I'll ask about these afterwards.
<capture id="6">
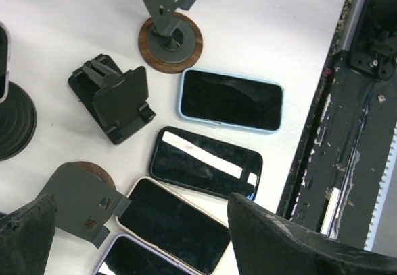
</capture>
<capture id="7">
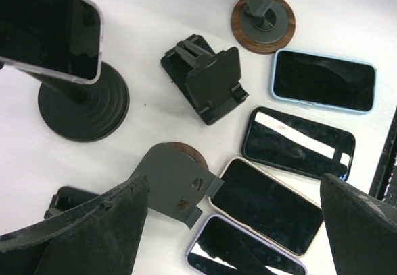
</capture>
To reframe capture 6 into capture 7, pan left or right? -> Left
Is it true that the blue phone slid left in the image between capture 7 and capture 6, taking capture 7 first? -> Yes
